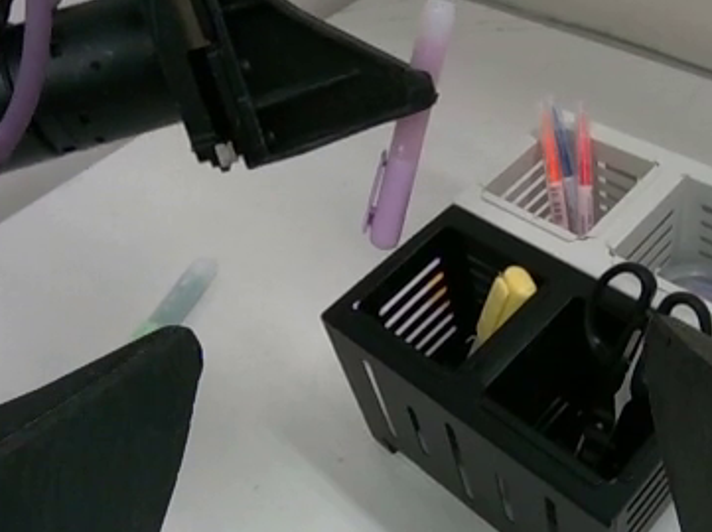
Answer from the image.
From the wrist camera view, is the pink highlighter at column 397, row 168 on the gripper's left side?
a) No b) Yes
b) Yes
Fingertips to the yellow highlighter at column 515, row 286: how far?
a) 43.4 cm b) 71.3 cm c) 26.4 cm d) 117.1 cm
c) 26.4 cm
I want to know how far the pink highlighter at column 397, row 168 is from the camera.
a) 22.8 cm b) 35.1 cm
b) 35.1 cm
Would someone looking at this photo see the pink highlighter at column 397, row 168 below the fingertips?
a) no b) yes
a) no
